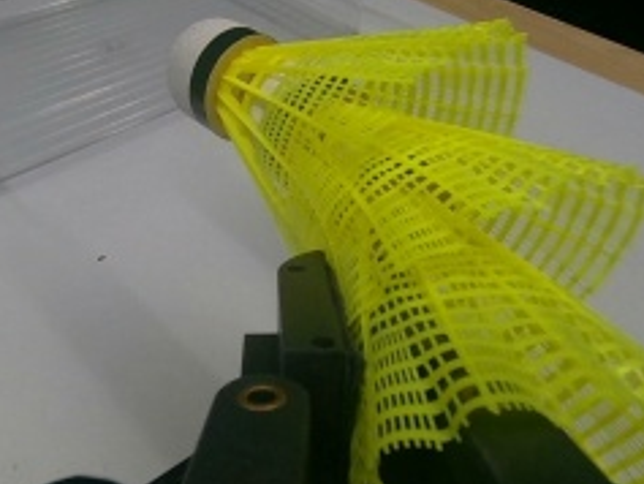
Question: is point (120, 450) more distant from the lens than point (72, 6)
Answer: Nope

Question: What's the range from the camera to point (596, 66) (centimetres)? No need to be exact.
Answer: 39

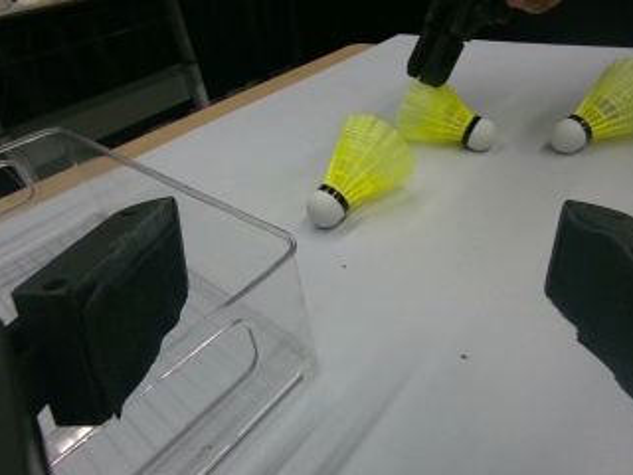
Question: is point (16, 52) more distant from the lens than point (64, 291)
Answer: Yep

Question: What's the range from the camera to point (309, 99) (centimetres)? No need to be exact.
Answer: 53

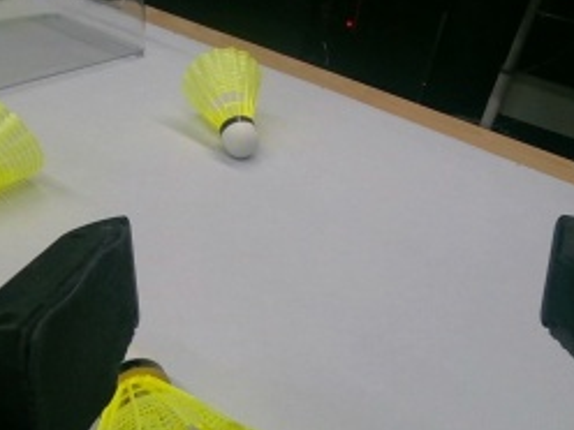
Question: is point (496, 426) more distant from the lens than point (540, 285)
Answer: Nope

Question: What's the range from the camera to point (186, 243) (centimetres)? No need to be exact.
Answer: 29

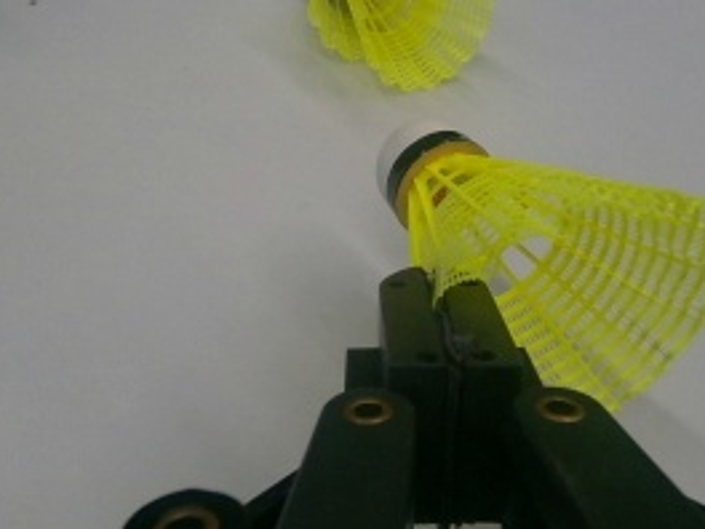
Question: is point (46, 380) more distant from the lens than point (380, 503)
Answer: Yep

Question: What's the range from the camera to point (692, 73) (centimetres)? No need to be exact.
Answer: 28

